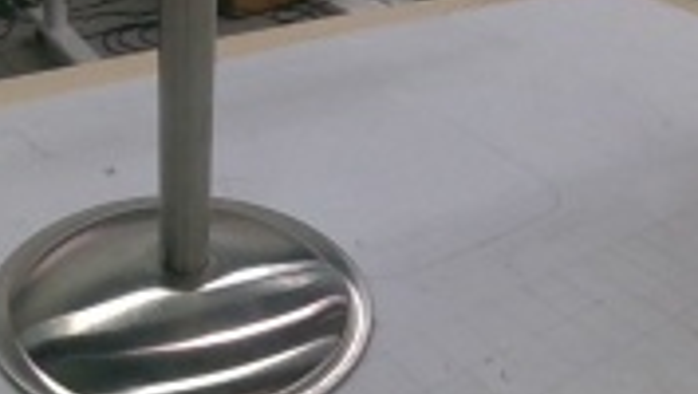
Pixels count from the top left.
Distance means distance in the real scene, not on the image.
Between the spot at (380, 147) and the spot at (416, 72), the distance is 11 centimetres.
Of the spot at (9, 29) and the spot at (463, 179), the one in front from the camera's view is the spot at (463, 179).
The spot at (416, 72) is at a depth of 55 centimetres.
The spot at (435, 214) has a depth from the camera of 41 centimetres.
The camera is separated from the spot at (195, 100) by 28 centimetres.
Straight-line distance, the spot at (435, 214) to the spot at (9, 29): 205 centimetres.
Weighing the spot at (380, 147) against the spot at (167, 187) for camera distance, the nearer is the spot at (167, 187).
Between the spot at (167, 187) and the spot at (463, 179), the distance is 19 centimetres.
